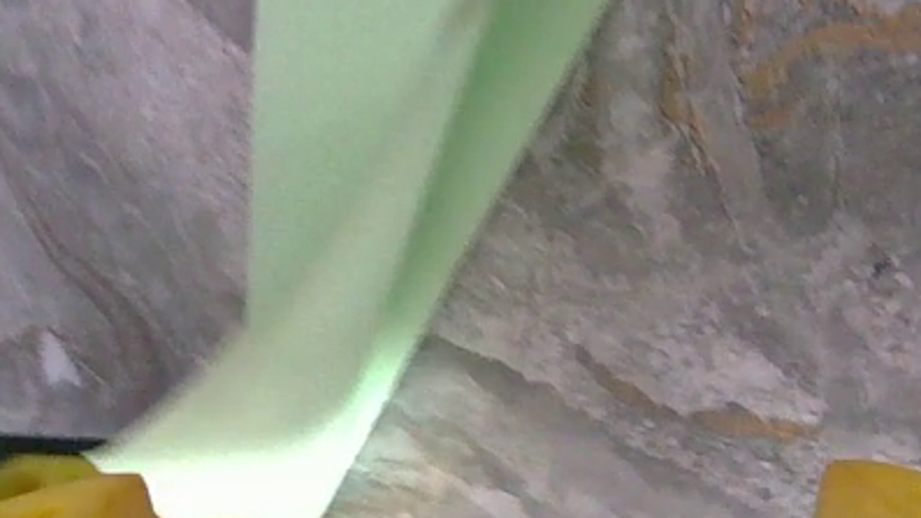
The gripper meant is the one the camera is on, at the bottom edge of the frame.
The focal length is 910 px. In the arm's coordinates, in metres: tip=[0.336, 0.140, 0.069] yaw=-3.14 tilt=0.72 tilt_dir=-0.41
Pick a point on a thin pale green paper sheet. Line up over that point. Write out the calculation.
Thin pale green paper sheet: at (423, 17)
Spot straight below the gripper: (716, 349)
Error right in the picture ≈ -0.055 m
Error up in the picture ≈ 0.050 m
Picture right, in the arm's axes = (cos(yaw), sin(yaw)) = (cos(-3.14), sin(-3.14)) = (-1.000, -0.002)
Picture up, in the arm's axes = (-sin(yaw), cos(yaw)) = (0.002, -1.000)
Move = error right * picture right + error up * picture up = -0.055 * (-1.000, -0.002) + 0.050 * (0.002, -1.000) = (0.055, -0.050) m
New position = tip + move = (0.336, 0.140) + (0.055, -0.050) = (0.391, 0.090) m
Distance to move = sqrt(0.055^2 + (-0.050)^2) = 0.074 m
Lined up before the move (within 0.02 m)? 0.074 >= 0.02, so no
